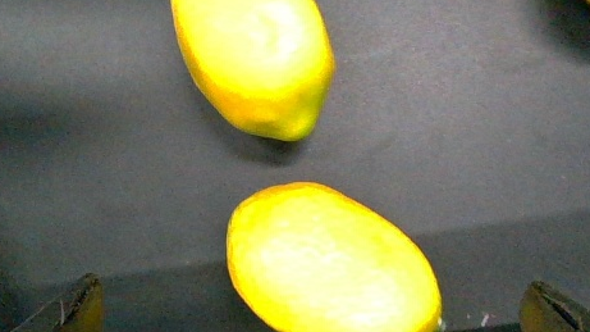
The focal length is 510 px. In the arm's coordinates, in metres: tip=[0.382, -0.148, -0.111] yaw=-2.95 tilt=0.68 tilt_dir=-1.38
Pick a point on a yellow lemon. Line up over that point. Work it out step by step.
Yellow lemon: pixel (333, 272)
Spot straight below the gripper: (290, 281)
Offset right in the image ≈ 0.014 m
Offset up in the image ≈ 0.003 m
Image right, in the arm's axes = (cos(yaw), sin(yaw)) = (cos(-2.95), sin(-2.95)) = (-0.982, -0.190)
Image up, in the arm's axes = (-sin(yaw), cos(yaw)) = (0.190, -0.982)
Move = offset right * image right + offset up * image up = 0.014 * (-0.982, -0.190) + 0.003 * (0.190, -0.982) = (-0.013, -0.006) m
Goal = tip + move = (0.382, -0.148) + (-0.013, -0.006) = (0.369, -0.154) m
Length of the move = sqrt((-0.013)^2 + (-0.006)^2) = 0.014 m
Lined up already (within 0.02 m)? 0.014 < 0.02, so yes
